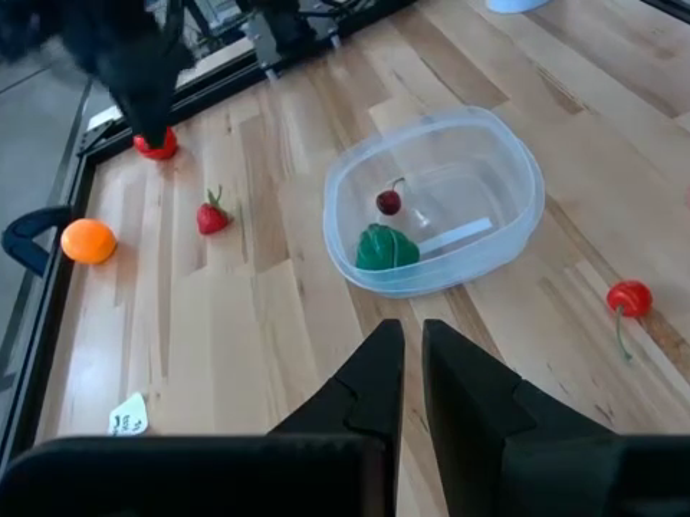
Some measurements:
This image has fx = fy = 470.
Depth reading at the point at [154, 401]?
40.3 cm

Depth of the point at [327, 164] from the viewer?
51.1 cm

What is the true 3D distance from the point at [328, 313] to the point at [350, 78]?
35.5 cm

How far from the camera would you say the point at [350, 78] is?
60.5 cm

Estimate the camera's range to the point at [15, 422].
42.8 cm

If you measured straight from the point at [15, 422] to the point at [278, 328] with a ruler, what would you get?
25.2 cm

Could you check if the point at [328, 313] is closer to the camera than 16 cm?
no

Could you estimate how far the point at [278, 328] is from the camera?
39.9 cm

